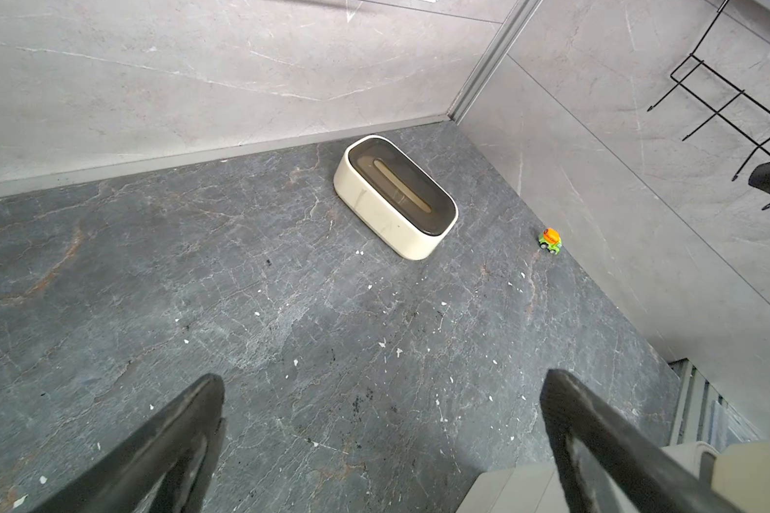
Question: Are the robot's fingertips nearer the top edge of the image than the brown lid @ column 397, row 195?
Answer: No.

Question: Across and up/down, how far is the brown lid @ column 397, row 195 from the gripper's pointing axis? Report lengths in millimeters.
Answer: It's 19 millimeters right and 118 millimeters down.

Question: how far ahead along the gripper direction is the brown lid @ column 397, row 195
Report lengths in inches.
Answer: 15.5 inches along the approach axis.

